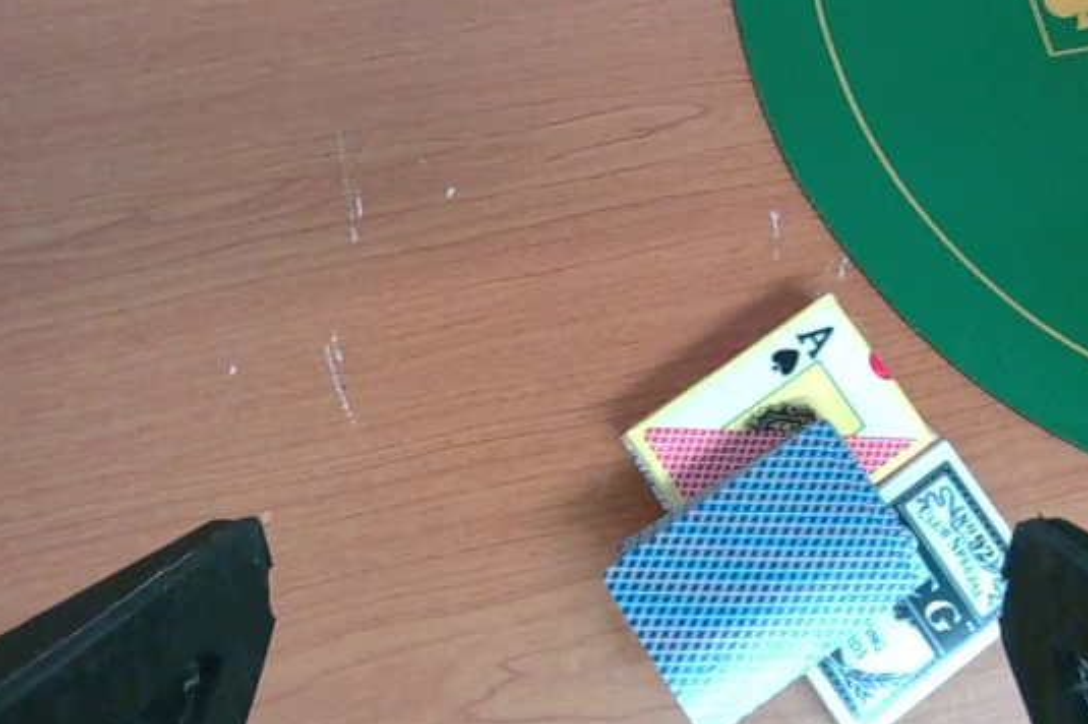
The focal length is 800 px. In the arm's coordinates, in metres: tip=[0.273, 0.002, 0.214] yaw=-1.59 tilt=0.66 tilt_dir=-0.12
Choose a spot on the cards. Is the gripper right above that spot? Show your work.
Cards: pixel (771, 605)
Where the gripper would land: (594, 493)
Error right in the picture ≈ 0.057 m
Error up in the picture ≈ -0.034 m
Picture right, in the arm's axes = (cos(yaw), sin(yaw)) = (cos(-1.59), sin(-1.59)) = (-0.019, -1.000)
Picture up, in the arm's axes = (-sin(yaw), cos(yaw)) = (1.000, -0.019)
Move = error right × picture right + error up × picture up = 0.057 × (-0.019, -1.000) + (-0.034) × (1.000, -0.019) = (-0.035, -0.056) m
New position = tip + move = (0.273, 0.002) + (-0.035, -0.056) = (0.238, -0.054) m
Distance to move = √((-0.035)² + (-0.056)²) = 0.066 m
Lined up (within 0.02 m)? 0.066 ≥ 0.02, so no
